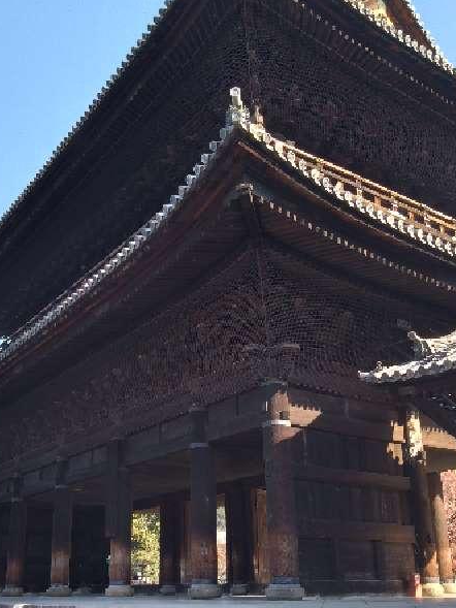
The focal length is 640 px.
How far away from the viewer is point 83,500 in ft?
61.8

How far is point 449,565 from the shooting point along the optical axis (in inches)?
504

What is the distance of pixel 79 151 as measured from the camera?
1458 cm

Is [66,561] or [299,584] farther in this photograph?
[66,561]

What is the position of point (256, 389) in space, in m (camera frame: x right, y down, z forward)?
(0.47, 1.43, 10.58)

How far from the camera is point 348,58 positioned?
480 inches

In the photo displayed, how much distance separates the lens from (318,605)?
814 centimetres

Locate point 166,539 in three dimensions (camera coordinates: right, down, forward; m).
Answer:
(-1.94, 7.44, 19.64)

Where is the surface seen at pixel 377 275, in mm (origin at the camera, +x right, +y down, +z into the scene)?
(2428, -459, 10616)

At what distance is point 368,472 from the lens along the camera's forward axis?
1101 cm

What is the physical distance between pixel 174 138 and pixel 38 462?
949 centimetres

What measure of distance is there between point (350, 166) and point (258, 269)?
206 inches

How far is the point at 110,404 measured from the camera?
47.1ft

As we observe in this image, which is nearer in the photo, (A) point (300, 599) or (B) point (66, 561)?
(A) point (300, 599)

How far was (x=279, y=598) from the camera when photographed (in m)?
9.10

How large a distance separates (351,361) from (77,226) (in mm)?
8832

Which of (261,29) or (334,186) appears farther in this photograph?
(261,29)

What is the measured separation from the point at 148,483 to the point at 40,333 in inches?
251

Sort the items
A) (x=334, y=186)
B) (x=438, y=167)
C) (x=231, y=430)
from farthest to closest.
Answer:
(x=438, y=167)
(x=231, y=430)
(x=334, y=186)

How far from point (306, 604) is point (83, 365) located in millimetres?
7823

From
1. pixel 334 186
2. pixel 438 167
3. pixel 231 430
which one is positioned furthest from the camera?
pixel 438 167

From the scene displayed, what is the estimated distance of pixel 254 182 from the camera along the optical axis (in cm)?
844

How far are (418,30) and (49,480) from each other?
15.2 m
